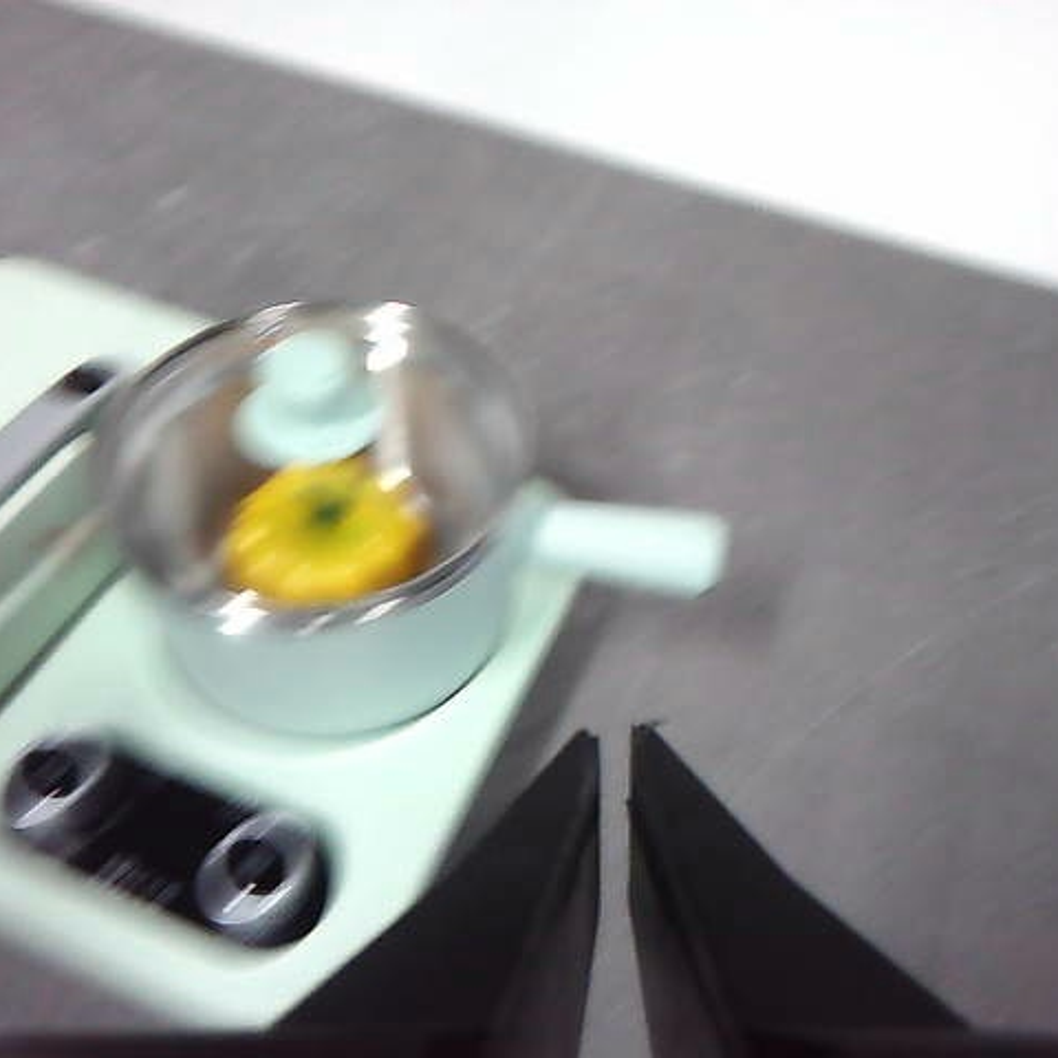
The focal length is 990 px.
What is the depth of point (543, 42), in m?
0.747
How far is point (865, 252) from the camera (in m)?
0.742
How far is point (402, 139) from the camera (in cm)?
77.3
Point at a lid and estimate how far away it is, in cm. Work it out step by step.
Pixel: (300, 384)
Edge pixels: (117, 533), (515, 394)
Size in the image = sqrt((515 - 117)^2 + (533 - 394)^2) = 422 px
Actual size ≈ 15.4 cm
Distance from the camera = focal length * actual size / size in the image = 990 * 15.4 / 422 = 36.1 cm
